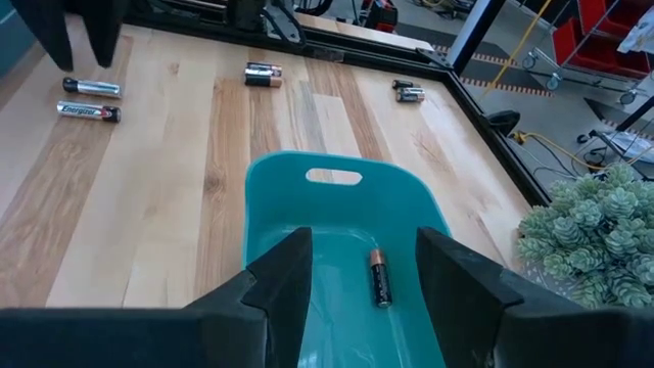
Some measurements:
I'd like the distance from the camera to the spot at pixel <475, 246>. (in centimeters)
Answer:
35.5 centimeters
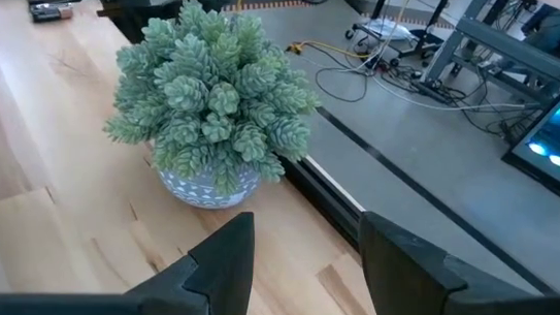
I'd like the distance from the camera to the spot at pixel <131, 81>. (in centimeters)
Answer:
22.0 centimeters
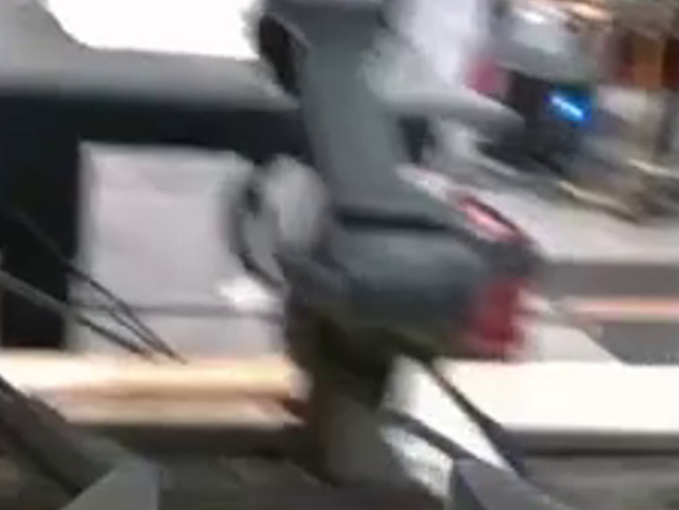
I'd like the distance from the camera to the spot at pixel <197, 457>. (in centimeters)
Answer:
49.4 centimeters
